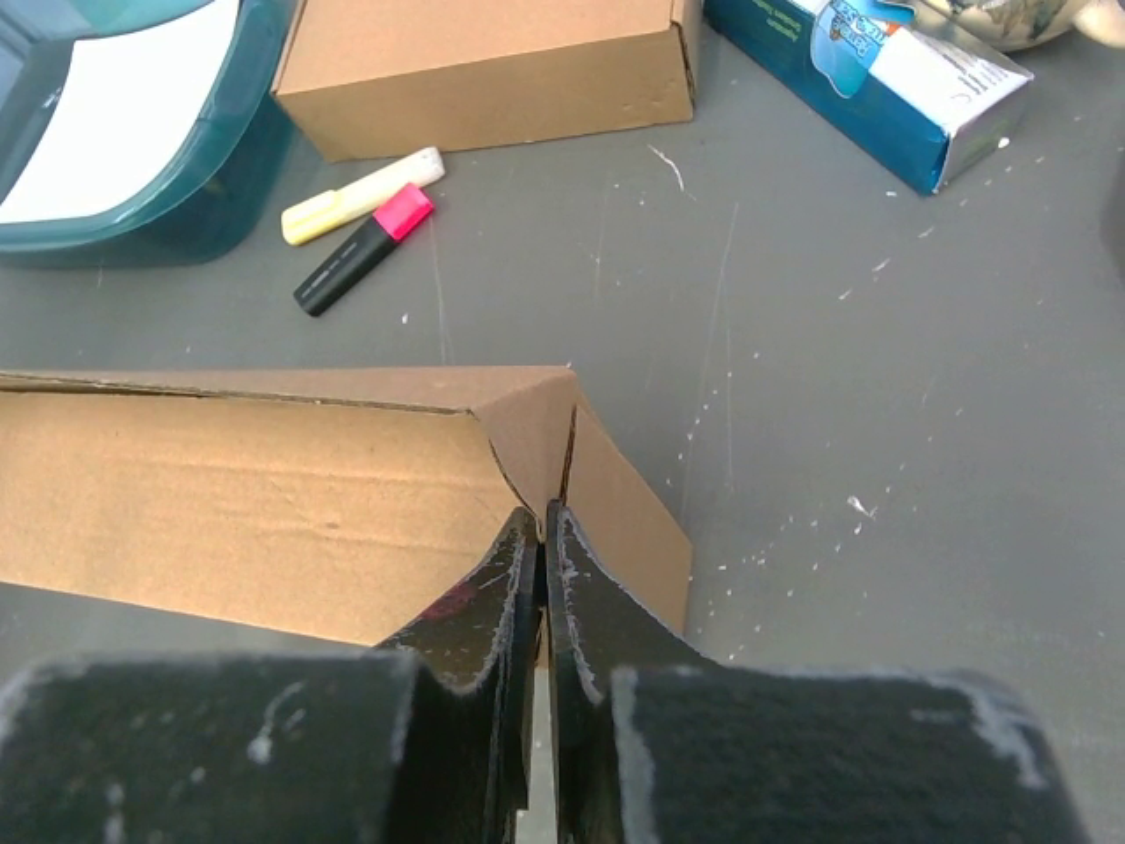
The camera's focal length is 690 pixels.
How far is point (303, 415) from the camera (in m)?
0.18
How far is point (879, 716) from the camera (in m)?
0.03
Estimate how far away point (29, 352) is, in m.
0.52
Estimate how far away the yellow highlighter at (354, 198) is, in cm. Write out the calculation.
Physical size ≈ 11.7 cm
Edges: (283, 231), (440, 160)
Apparent size = sqrt((440 - 283)^2 + (231 - 160)^2) = 172 px
Depth = focal length * physical size / apparent size = 690 * 11.7 / 172 = 46.9 cm
